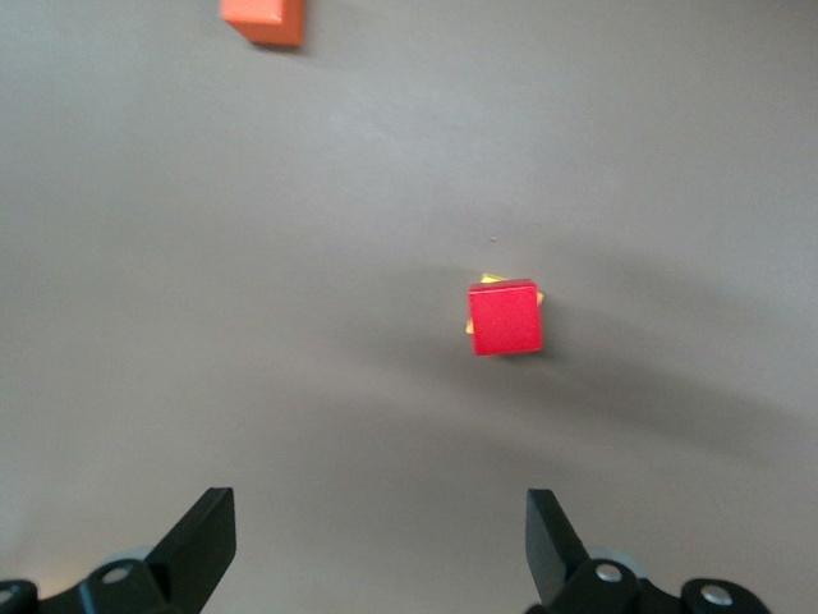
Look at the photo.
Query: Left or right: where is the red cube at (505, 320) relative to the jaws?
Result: Hmm, right.
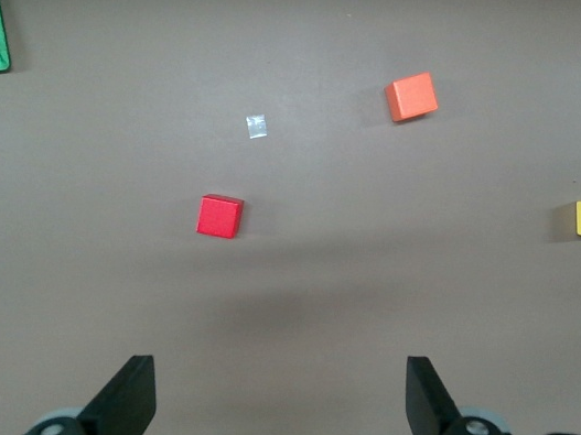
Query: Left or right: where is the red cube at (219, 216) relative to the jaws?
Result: Hmm, left.
